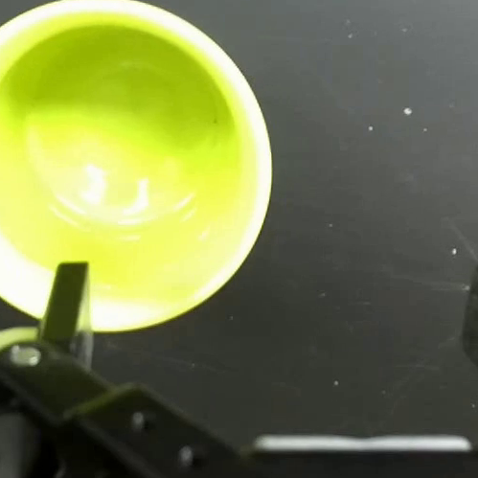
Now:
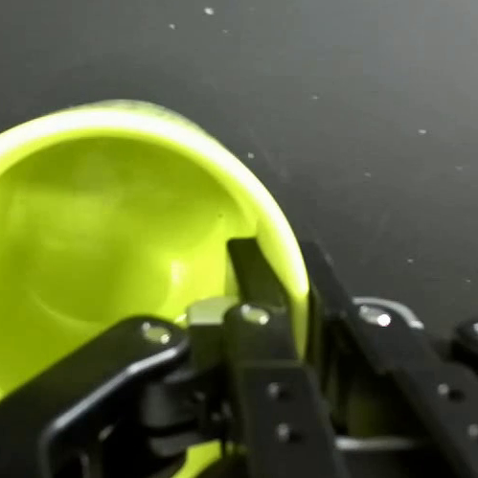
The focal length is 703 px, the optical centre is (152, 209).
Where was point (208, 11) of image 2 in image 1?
[410, 110]
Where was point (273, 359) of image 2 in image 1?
on the gripper
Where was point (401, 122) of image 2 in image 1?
out of view
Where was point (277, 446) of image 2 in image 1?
on the gripper
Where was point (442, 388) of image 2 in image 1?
on the gripper
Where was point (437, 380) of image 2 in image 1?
on the gripper
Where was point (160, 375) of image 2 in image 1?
on the gripper
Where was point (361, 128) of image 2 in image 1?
out of view
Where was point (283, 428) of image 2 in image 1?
on the gripper
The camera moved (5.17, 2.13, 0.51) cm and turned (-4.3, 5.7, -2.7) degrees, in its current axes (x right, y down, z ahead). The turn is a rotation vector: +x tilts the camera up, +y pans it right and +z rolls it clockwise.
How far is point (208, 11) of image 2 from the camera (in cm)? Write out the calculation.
In image 1: (410, 110)
Lens distortion: small
Corrected for the turn = (410, 110) rotated by (4.3, -5.7, 2.7) degrees = (341, 70)
Shift in x = 341 - 208 = 133 px
Pixels from centre = 341 - 152 = 189 px
Depth = (focal length * move right - pixels from centre * move ahead) / shift = (703 * 5.17 - 189 * 0.51) / 133 = (3634.51 - 96.39) / 133 = 3538.12 / 133 = 26.6 cm
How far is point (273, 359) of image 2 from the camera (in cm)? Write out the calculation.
In image 1: it moves with the camera, so can't triangulate
Estimated depth ~ 10.9 cm
